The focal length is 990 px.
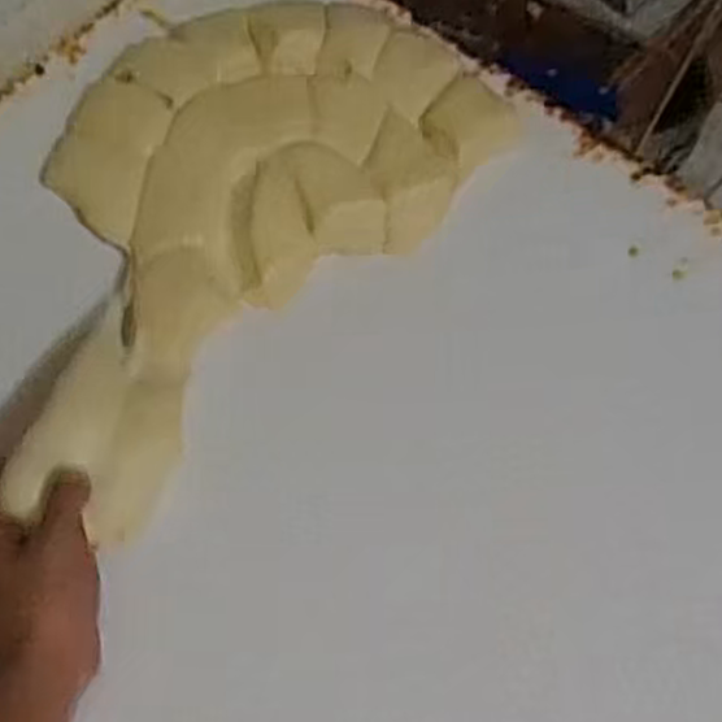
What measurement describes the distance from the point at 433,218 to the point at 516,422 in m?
0.146

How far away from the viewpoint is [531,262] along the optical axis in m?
0.685

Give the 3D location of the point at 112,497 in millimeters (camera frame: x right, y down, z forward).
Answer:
(-141, 78, 548)

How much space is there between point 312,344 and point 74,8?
0.318m

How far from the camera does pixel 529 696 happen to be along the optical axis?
1.952 ft

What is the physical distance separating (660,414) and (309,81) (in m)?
0.323

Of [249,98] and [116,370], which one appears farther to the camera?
[249,98]

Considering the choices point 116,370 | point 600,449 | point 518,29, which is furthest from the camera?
point 518,29

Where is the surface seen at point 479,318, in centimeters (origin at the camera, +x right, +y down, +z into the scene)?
(7.7, -2.7, 67.6)

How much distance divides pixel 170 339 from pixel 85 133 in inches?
6.67

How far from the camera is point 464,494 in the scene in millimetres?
638

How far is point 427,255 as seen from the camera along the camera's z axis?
675 mm

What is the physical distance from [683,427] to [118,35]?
490 mm

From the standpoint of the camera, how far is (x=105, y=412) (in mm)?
566

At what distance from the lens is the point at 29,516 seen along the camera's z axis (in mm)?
504

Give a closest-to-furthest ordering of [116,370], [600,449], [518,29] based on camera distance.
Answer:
[116,370] < [600,449] < [518,29]

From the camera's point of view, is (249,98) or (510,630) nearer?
(510,630)

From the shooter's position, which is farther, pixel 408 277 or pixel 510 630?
pixel 408 277

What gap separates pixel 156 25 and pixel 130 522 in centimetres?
40.3

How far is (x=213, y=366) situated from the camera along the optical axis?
61.8cm

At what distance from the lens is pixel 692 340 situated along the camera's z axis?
0.685 metres

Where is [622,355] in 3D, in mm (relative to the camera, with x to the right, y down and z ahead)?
(168, -3, 677)

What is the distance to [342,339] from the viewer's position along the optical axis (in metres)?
0.655
